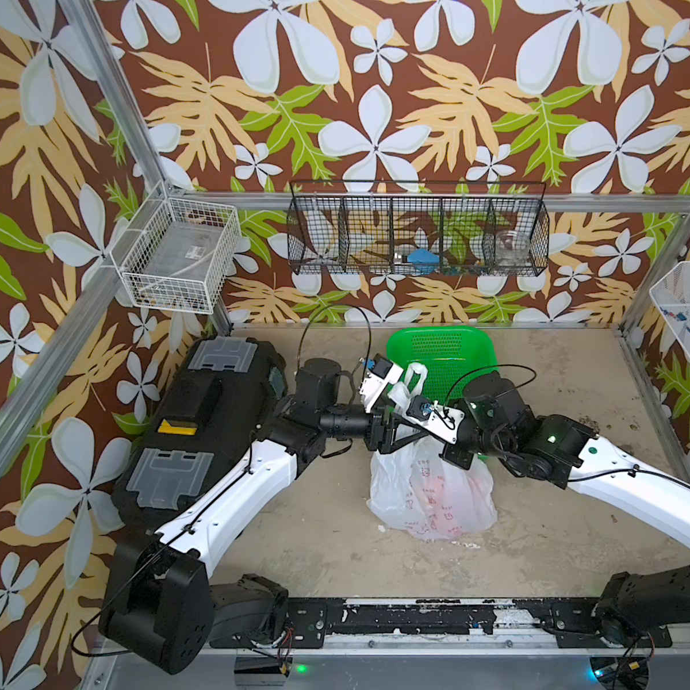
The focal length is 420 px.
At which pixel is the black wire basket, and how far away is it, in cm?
(378, 228), 100.1 cm
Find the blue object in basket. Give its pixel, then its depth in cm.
(424, 260), 96.8 cm
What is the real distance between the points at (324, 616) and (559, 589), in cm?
44.4
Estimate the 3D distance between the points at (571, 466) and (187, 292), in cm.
72.0
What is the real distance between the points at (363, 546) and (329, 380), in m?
0.406
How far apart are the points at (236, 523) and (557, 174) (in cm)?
91.3
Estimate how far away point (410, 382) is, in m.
0.745
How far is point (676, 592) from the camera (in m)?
0.535
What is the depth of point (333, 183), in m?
0.937
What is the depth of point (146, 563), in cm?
40.7
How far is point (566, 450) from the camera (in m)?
0.516
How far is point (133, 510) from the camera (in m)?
0.735
